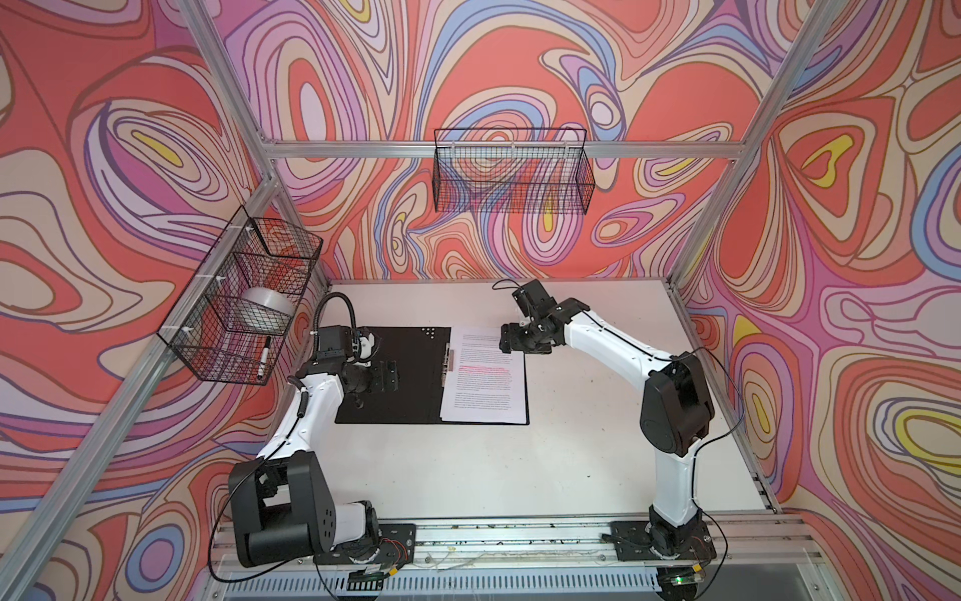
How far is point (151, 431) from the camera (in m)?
0.627
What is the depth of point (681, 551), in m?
0.686
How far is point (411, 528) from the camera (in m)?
0.760
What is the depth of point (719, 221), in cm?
106.2
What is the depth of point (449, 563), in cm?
73.0
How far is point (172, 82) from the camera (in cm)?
67.6
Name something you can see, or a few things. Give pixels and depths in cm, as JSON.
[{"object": "white ventilation grille", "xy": [633, 583], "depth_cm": 71.0}, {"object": "silver tape roll", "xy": [269, 310], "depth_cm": 71.3}]
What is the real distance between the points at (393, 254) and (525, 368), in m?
0.568
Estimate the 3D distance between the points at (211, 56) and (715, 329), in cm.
139.1
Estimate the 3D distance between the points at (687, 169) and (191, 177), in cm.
115.9
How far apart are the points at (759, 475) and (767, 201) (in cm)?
65.6
